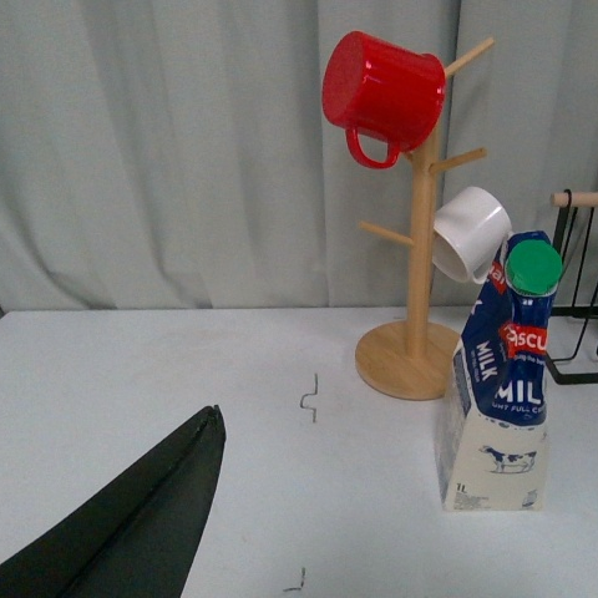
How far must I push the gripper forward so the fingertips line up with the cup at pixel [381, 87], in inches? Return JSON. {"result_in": 11.2}
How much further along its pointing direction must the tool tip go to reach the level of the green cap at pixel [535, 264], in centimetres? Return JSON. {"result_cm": 17.1}
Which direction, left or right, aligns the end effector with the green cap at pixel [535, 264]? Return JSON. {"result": "right"}
